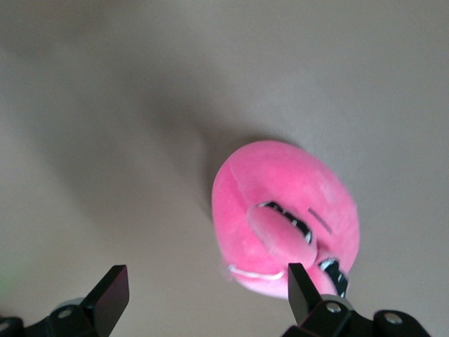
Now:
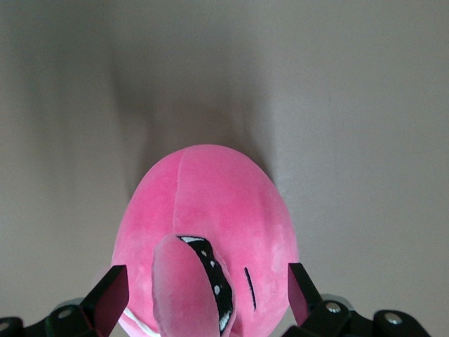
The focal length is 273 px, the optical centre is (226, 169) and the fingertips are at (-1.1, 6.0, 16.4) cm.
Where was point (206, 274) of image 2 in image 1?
[282, 216]
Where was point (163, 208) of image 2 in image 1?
[236, 200]
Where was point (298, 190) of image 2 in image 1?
[322, 143]
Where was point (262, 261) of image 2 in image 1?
[317, 200]
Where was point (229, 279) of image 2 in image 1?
[302, 218]
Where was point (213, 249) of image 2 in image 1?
[281, 205]
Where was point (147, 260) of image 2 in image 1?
[245, 235]
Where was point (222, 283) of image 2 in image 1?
[296, 219]
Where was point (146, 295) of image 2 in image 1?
[256, 257]
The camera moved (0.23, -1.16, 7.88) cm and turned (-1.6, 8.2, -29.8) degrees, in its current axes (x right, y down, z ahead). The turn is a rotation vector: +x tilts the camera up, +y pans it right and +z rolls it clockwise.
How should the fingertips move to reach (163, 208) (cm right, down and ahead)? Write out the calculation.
Match in image 1: (236, 200)
Lens distortion: small
Without the rotation = (236, 200) rotated by (1.6, -8.2, 29.8) degrees = (184, 184)
Parallax in y = 184 - 208 = -24 px
Pixels from centre = 184 - 169 = 15 px
Depth = (focal length * move down - pixels from centre * move ahead) / parallax = (273 * (-1.16) - 15 * 7.88) / (-24) = (-316.68 - 118.2) / (-24) = -434.88 / (-24) = 18.1 cm
Right of the camera = (x - centre x) * depth / focal length = (163 - 226) * 18.1 / 273 = -4.2 cm
Down from the camera = (y - centre y) * depth / focal length = (208 - 169) * 18.1 / 273 = 2.6 cm
Offset = (right, down, depth) - fingertips = (-4.2, 2.6, 18.1) - (-1.1, 6.0, 16.4) = (-3.1, -3.4, 1.7) cm
Between the fingers? no
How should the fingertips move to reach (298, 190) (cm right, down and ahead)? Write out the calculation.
Match in image 1: (322, 143)
Lens distortion: small
Without the rotation = (322, 143) rotated by (1.6, -8.2, 29.8) degrees = (284, 176)
Parallax in x = 284 - 298 = -14 px
Pixels from centre = 284 - 226 = 58 px
Depth = (focal length * move right - pixels from centre * move ahead) / parallax = (273 * 0.23 - 58 * 7.88) / (-14) = (62.79 - 457.04) / (-14) = -394.25 / (-14) = 28.2 cm
Right of the camera = (x - centre x) * depth / focal length = (298 - 226) * 28.2 / 273 = 7.4 cm
Down from the camera = (y - centre y) * depth / focal length = (190 - 169) * 28.2 / 273 = 2.2 cm
Offset = (right, down, depth) - fingertips = (7.4, 2.2, 28.2) - (-1.1, 6.0, 16.4) = (8.5, -3.8, 11.8) cm
Between the fingers? no
